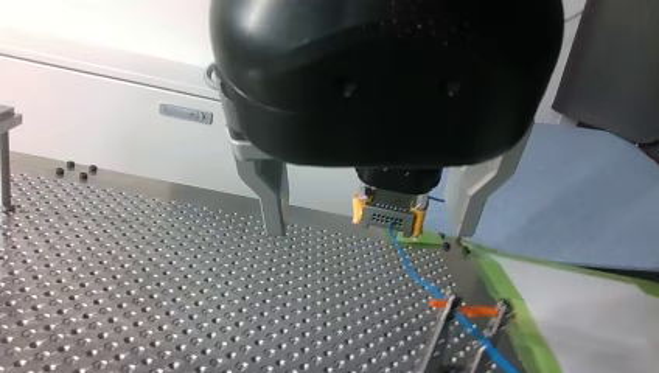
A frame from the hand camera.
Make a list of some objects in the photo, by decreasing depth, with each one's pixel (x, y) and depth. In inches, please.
- blue cloth: [575, 195]; 35.1 in
- metal bracket: [10, 120]; 17.6 in
- orange clip: [359, 202]; 16.6 in
- orange clip: [418, 223]; 16.4 in

